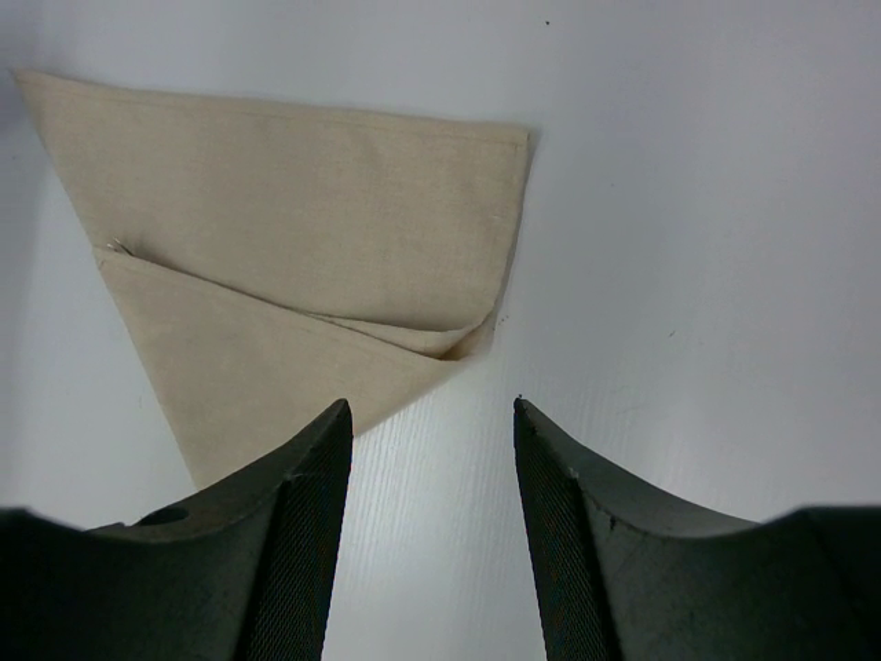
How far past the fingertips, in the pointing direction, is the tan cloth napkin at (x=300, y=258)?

23 cm

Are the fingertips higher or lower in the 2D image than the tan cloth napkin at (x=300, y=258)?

lower

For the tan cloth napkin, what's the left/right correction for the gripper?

10 cm to the left

